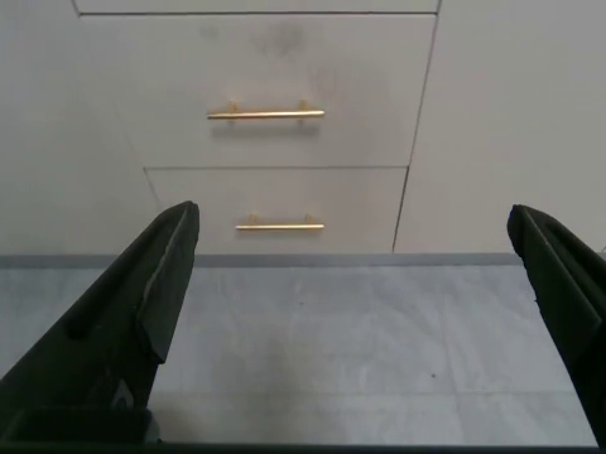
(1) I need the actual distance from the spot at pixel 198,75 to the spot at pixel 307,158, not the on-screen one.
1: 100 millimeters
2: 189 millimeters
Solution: 2: 189 millimeters
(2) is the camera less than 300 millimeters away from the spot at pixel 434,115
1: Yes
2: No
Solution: 2: No
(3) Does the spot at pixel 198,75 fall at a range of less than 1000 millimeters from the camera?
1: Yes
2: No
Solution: 1: Yes
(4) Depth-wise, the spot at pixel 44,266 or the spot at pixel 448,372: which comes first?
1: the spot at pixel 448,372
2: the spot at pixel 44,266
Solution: 1: the spot at pixel 448,372
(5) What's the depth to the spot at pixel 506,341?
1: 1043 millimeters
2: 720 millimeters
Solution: 2: 720 millimeters
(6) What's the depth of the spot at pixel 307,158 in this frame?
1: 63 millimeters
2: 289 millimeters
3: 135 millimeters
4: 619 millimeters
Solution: 4: 619 millimeters
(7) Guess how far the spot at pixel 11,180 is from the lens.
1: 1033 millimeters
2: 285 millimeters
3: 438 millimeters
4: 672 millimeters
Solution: 4: 672 millimeters
